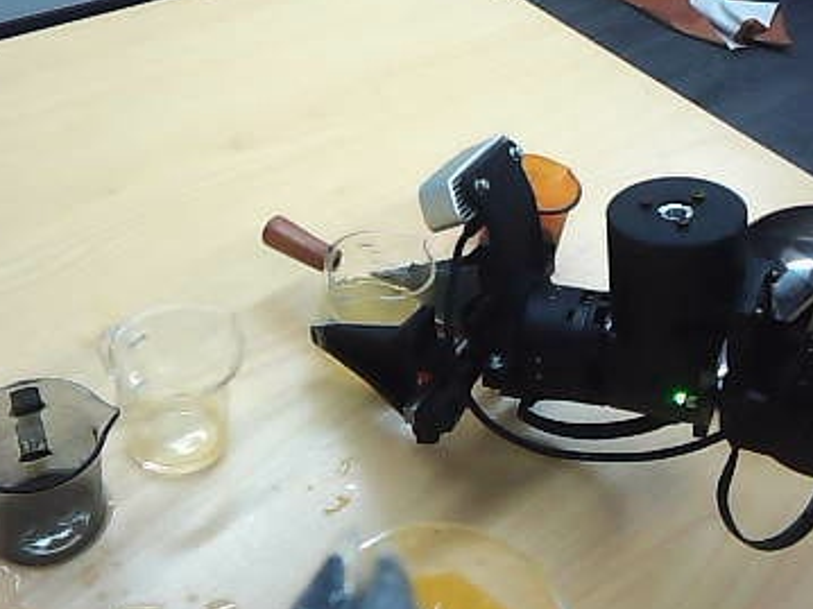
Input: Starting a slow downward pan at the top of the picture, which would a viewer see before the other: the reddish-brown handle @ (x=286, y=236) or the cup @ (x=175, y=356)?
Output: the reddish-brown handle
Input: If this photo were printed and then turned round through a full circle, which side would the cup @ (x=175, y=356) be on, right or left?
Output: left
